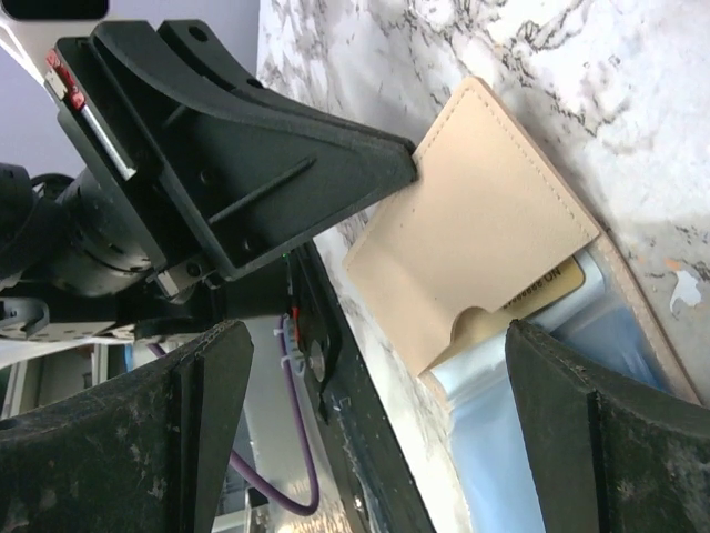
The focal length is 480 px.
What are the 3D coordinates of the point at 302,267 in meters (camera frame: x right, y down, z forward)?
(-0.040, 0.000, 0.380)

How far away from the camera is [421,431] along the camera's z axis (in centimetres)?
22.8

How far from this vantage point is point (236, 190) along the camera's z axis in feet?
0.617

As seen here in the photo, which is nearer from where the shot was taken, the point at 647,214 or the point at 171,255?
the point at 647,214

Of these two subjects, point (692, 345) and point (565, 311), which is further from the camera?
point (565, 311)

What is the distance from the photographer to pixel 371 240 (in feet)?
0.611

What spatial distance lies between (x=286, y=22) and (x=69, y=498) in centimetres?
39.1

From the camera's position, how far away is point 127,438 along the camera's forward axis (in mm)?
84

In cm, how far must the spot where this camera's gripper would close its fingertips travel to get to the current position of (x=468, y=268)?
3.5

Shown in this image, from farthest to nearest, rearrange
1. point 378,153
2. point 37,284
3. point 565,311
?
1. point 37,284
2. point 378,153
3. point 565,311

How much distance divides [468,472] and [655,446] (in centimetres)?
11.9

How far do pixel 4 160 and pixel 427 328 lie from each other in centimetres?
58.2

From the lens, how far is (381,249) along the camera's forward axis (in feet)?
0.600

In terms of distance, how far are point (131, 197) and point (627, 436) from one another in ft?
0.582

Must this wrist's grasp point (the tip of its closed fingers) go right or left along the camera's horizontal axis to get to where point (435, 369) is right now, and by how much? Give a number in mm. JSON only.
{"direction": "right", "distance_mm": 23}

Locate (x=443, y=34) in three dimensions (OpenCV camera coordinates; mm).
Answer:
(34, -88, 180)

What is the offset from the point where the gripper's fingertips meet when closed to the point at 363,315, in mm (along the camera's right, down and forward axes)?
(-1, 10, 139)

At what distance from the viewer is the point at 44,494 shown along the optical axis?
2.59 inches

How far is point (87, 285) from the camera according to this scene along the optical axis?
25.8cm

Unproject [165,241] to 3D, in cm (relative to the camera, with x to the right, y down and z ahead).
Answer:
(-7.2, -1.0, 18.9)

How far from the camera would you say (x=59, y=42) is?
172mm

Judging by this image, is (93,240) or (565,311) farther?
(93,240)

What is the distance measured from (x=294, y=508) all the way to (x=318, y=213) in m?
0.237

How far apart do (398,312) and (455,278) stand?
35 mm

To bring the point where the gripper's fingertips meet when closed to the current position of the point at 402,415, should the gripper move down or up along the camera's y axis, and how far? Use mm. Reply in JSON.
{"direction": "down", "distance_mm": 57}

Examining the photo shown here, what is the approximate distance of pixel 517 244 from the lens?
0.132 metres

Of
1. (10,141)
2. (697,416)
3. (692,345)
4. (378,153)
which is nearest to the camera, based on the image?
(697,416)
